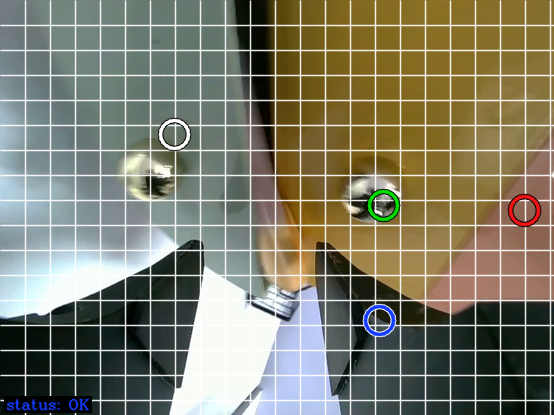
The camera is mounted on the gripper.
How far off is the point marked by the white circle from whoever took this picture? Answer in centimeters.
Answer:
Estimated at 10.9 cm.
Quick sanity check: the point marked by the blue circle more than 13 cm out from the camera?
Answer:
No
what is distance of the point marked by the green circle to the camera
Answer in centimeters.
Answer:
11.4 cm or so.
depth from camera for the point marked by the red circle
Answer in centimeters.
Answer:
About 10.9 cm from the camera.
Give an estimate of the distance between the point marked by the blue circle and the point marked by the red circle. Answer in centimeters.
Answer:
Around 8.0 cm, point to point.
